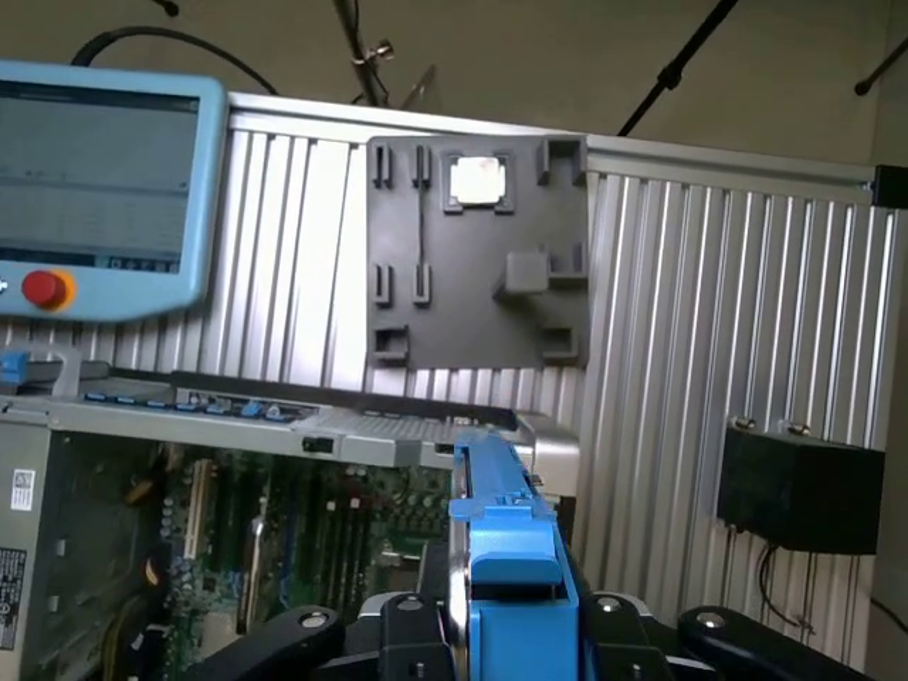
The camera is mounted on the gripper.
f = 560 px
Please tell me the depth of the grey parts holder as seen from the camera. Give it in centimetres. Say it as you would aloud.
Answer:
Fifty-two centimetres
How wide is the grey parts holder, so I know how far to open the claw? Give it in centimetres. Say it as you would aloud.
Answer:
Twenty centimetres
